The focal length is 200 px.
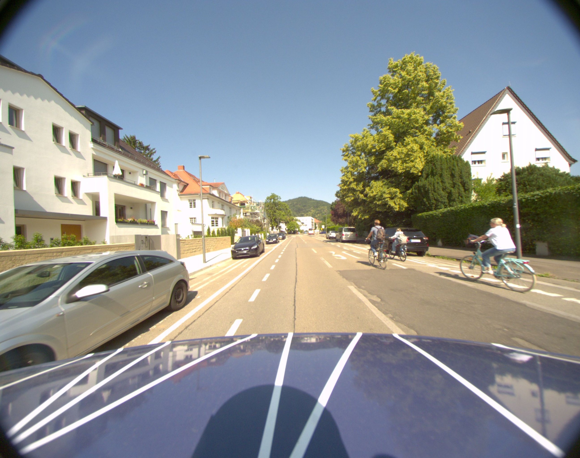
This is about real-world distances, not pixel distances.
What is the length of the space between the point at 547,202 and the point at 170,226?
26955 millimetres

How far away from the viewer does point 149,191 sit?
1671cm

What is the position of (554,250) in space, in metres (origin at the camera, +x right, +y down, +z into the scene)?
(10.80, 0.80, 8.35)

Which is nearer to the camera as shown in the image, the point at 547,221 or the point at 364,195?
the point at 547,221

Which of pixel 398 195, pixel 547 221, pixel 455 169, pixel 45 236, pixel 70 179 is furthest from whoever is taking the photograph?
pixel 398 195

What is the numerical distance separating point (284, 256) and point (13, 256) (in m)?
10.8

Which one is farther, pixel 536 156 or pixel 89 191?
pixel 536 156

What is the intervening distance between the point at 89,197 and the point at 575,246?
24653 mm

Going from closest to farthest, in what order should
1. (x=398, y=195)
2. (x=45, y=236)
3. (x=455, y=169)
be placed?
(x=45, y=236), (x=455, y=169), (x=398, y=195)

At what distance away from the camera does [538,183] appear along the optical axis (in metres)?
15.0

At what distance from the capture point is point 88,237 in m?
13.0

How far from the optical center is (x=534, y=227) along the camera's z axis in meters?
8.88

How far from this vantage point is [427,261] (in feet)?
31.4

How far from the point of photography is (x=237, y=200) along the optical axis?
6348cm

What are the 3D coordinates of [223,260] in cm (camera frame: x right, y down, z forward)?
(-432, 187, 1299)

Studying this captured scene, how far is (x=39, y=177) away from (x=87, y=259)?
311 inches

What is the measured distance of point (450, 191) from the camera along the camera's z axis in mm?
15265

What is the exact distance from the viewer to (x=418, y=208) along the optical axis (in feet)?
56.6

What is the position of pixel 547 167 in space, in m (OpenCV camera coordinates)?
(21.31, -5.27, 16.93)

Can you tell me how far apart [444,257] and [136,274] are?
12.9 m

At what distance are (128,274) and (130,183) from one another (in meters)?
18.4

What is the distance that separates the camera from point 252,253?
12.9 metres
